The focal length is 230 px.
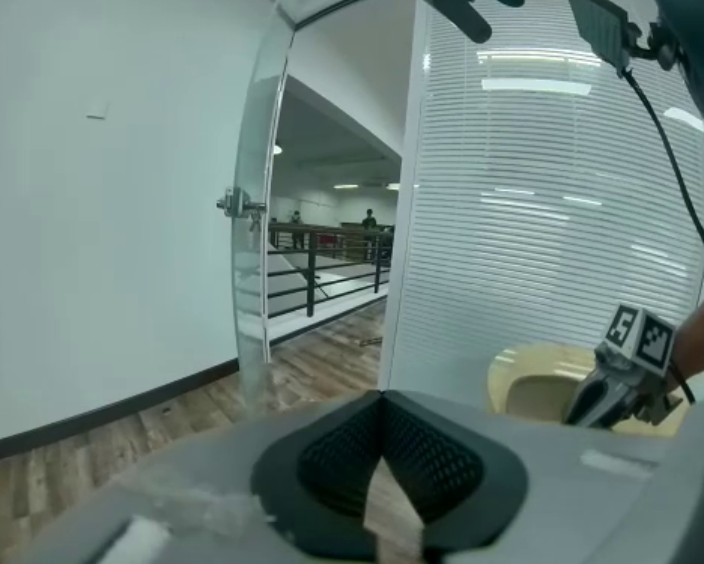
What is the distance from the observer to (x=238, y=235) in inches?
20.64

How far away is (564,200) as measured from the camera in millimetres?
513

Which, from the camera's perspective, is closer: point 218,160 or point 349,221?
point 218,160

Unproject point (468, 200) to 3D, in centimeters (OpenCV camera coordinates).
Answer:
(39.2, -27.6, 68.0)

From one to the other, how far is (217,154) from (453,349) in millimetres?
1482

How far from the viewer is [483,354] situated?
72.4cm

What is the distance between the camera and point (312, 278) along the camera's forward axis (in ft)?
7.339

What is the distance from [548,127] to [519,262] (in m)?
0.474

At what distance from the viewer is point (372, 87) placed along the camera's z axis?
2027mm

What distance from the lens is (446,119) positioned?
659 millimetres

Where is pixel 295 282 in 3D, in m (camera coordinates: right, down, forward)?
(-0.554, 0.002, 2.207)

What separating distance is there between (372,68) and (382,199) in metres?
2.203

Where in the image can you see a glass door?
[262,217]

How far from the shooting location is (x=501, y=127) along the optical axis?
57.1 centimetres

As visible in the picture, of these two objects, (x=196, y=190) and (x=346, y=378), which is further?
(x=346, y=378)

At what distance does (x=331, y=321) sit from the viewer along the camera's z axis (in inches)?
95.14

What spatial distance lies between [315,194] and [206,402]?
374.9 centimetres

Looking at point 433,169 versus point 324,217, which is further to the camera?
point 324,217
